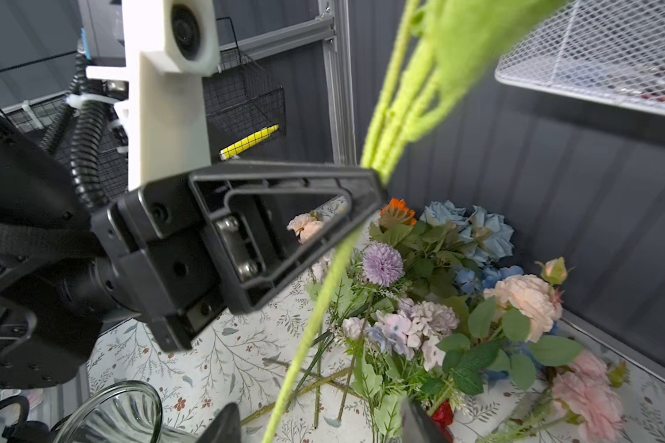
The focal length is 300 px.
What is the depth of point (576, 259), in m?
0.486
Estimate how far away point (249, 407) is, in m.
0.473
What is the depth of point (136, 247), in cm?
11.4
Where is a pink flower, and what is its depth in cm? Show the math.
Pixel: (587, 395)
Edge pixels: (577, 414), (612, 390)
Apparent size = sqrt((612 - 577)^2 + (414 - 390)^2) = 42 px
Real size: about 4.7 cm
Depth = focal length * real size / apparent size = 300 * 4.7 / 42 = 33.6 cm
